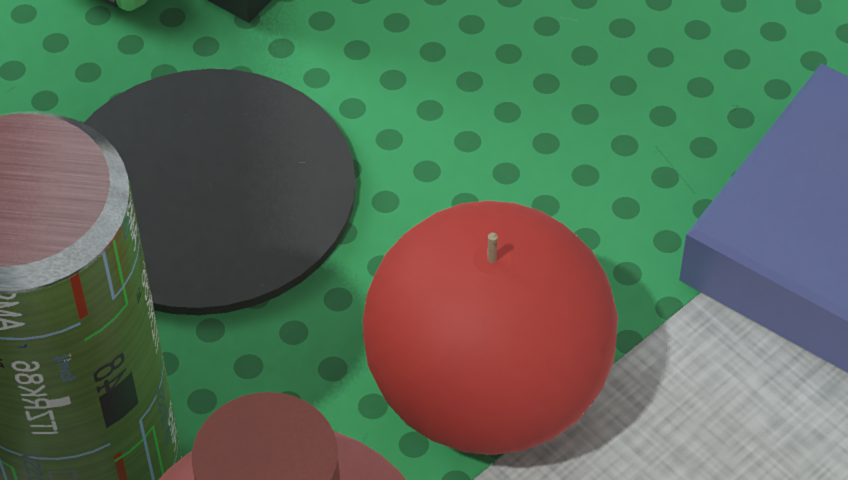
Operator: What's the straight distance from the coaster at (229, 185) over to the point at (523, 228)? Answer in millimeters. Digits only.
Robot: 122
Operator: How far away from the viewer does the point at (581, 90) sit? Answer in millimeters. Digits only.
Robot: 686
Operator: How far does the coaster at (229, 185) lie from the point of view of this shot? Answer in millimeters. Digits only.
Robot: 659
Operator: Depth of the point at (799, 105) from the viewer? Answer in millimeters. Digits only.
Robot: 647
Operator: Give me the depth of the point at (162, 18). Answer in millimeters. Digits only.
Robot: 706
